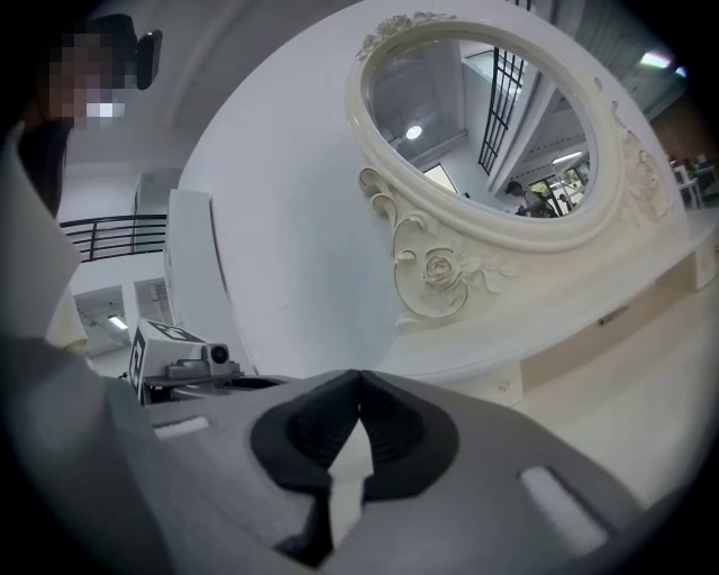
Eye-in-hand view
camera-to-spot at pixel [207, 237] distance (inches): 28.9
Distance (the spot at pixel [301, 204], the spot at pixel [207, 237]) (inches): 29.8
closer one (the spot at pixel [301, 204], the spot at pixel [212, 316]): spot at pixel [301, 204]
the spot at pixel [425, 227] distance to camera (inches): 10.3
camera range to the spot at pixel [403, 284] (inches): 11.7
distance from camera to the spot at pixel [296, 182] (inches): 17.1
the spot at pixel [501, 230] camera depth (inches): 7.8
